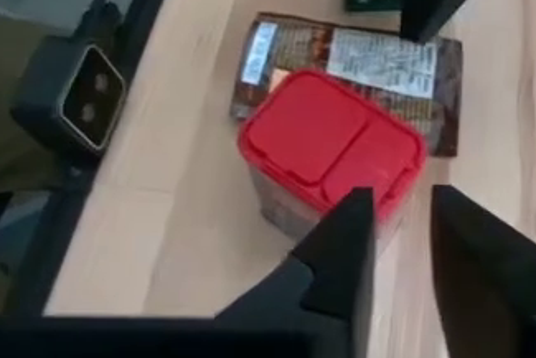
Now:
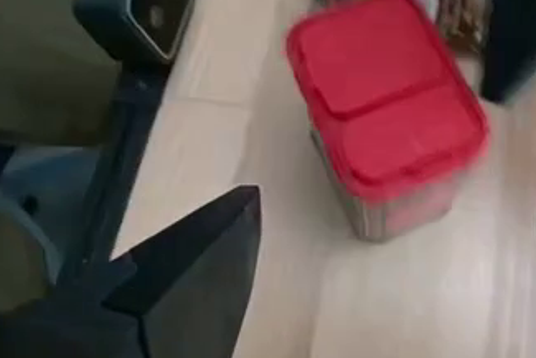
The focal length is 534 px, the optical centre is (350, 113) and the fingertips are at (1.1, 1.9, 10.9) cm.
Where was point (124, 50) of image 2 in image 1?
[57, 142]
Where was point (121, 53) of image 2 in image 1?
[54, 144]
